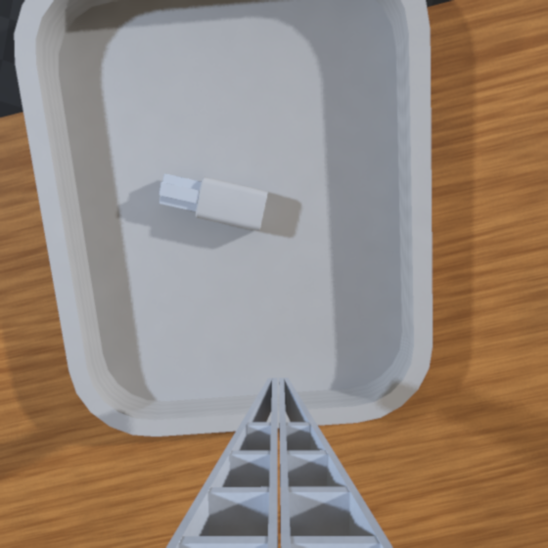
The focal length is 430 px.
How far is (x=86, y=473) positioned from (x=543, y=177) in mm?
242

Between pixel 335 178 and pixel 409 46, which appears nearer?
pixel 409 46

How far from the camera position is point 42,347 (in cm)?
19.2

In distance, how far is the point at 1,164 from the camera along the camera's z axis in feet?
0.58

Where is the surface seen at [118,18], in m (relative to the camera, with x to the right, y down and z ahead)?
(-0.059, -0.098, 0.164)

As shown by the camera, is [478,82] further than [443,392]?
No

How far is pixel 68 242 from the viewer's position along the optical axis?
0.17m

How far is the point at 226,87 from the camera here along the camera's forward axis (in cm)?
16.9

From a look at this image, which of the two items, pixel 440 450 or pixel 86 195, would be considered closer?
pixel 86 195

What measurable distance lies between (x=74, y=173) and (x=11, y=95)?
0.04 m

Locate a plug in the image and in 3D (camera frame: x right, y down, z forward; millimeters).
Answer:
[215, 200], at (-22, -28, 164)

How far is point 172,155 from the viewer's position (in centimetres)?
17.3

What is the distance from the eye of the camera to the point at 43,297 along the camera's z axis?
0.19 metres

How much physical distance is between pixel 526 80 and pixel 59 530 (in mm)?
290

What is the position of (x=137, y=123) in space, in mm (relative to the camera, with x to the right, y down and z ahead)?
(-54, -60, 171)

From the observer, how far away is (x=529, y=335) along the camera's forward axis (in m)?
0.19

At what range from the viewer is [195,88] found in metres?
0.17

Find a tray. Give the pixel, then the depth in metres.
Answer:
(258, 120), 0.171 metres

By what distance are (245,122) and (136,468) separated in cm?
16.4
